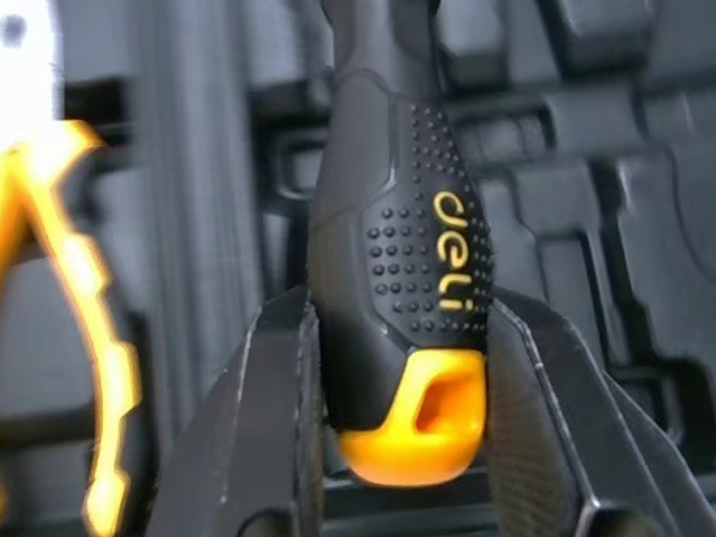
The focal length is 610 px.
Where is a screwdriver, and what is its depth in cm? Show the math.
Location: (399, 246)
Edges: (316, 189), (475, 189)
Size in the image = 475 − 316 = 159 px
Real size ≈ 2.5 cm
Distance = focal length × real size / size in the image = 610 × 2.5 / 159 = 9.6 cm
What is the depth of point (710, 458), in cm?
12.8
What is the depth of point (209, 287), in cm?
13.3
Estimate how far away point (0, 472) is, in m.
0.138
